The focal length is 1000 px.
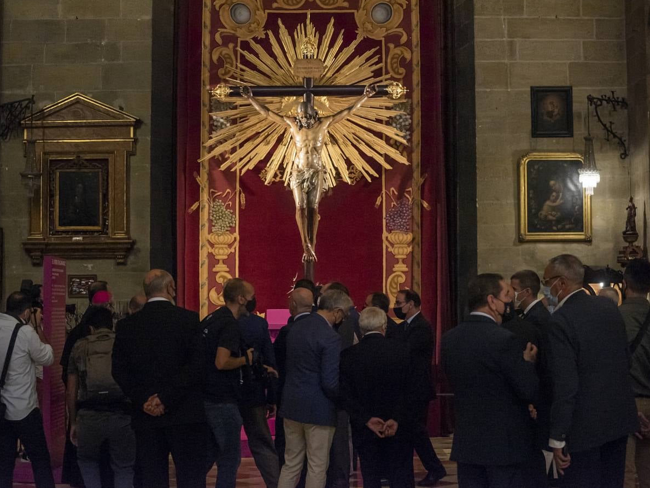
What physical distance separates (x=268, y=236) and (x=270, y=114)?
1.69m

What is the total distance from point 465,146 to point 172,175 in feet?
11.6

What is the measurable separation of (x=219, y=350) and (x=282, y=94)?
569 centimetres

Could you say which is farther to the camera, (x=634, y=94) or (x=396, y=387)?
(x=634, y=94)

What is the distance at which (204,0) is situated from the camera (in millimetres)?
11995

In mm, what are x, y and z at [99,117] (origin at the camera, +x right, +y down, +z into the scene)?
(-2583, -1446, 11519)

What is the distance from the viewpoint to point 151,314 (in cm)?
536

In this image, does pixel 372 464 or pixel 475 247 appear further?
pixel 475 247

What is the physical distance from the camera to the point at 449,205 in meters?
12.1

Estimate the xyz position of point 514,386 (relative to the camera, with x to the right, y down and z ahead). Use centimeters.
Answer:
(87, 65, 458)

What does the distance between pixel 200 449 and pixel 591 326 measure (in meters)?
2.20

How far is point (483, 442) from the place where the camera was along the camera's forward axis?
4.59m

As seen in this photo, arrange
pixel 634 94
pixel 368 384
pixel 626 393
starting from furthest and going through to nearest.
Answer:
pixel 634 94
pixel 368 384
pixel 626 393

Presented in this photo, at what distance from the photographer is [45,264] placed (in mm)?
7525

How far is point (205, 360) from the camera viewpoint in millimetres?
5463

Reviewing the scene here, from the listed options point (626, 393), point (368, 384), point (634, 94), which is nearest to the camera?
point (626, 393)

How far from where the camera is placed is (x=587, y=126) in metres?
11.5

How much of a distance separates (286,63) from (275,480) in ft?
21.7

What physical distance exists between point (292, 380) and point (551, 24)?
283 inches

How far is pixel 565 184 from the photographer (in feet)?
37.3

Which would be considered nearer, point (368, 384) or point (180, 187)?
point (368, 384)

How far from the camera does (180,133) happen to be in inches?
462

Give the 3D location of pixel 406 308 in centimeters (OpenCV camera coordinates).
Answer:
(59, 47, 730)
